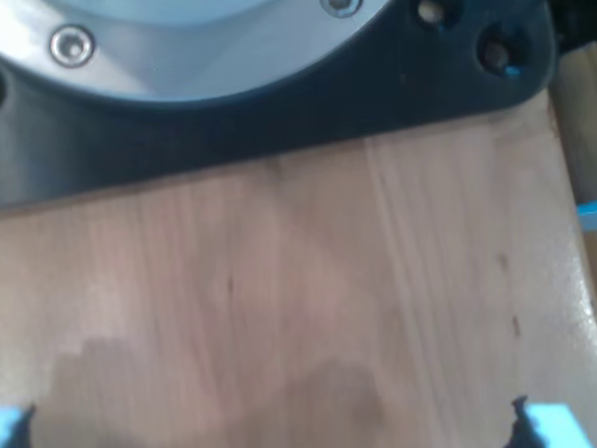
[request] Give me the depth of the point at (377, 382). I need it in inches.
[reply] about 6.8 inches
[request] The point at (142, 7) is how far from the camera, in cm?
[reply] about 12.4 centimetres
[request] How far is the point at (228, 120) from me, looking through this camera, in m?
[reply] about 0.157 metres
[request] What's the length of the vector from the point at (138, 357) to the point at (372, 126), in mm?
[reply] about 68 millimetres
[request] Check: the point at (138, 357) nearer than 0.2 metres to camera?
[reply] yes
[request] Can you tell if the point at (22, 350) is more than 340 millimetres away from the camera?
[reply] no
